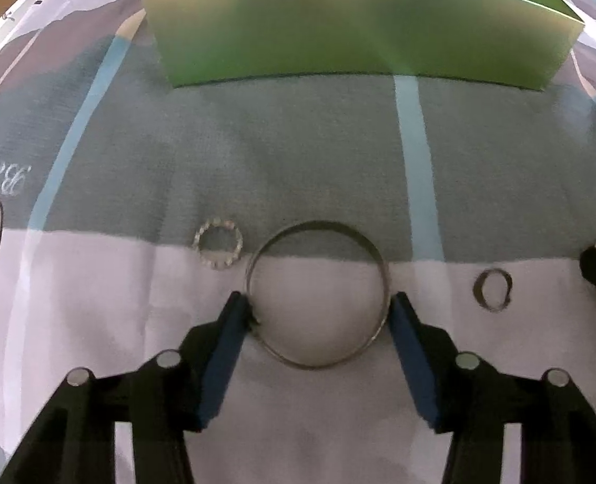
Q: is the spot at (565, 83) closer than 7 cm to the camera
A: no
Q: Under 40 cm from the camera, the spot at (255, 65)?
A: yes
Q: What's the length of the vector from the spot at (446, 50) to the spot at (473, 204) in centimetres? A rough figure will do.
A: Estimated: 10 cm.
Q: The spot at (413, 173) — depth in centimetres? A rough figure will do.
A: Maybe 15 cm.
